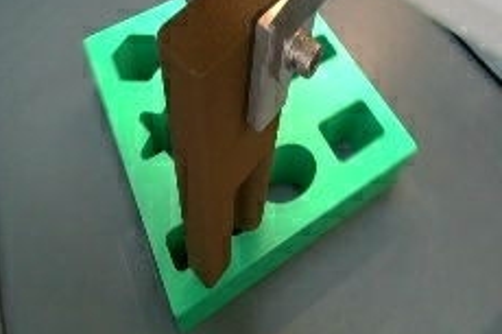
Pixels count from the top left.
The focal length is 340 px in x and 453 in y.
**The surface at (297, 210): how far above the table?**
It's 0.050 m up.

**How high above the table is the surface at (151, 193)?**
It's 0.049 m up.

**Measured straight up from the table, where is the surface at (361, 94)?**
Its height is 0.050 m.

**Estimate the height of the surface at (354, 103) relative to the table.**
Its height is 0.047 m.

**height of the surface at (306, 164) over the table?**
It's 0.036 m up.

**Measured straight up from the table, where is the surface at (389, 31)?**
Its height is 0.000 m.

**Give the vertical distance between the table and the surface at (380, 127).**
Its height is 0.048 m.

